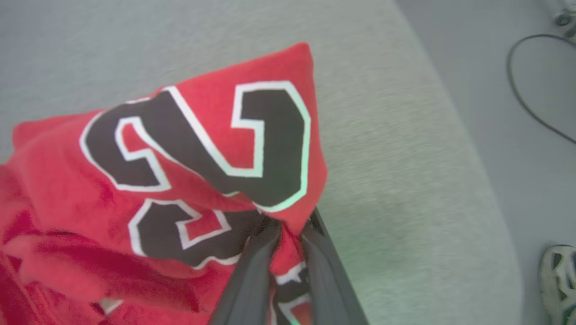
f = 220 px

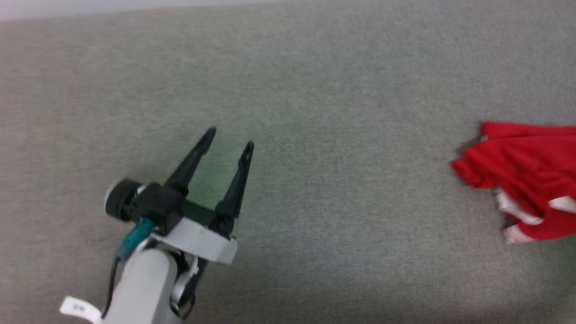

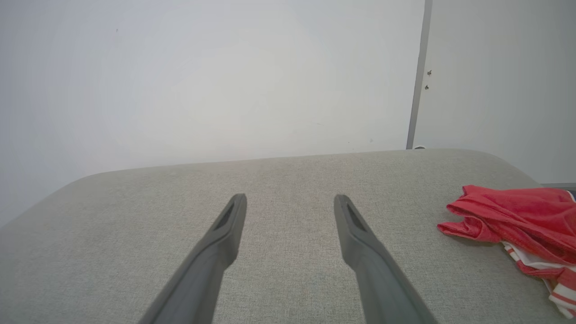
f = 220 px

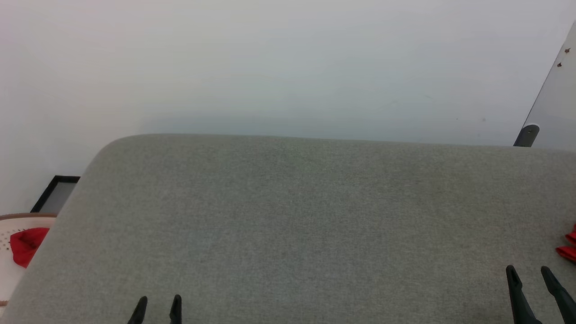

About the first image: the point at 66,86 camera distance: 176 millimeters
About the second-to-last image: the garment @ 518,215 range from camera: 222 millimeters
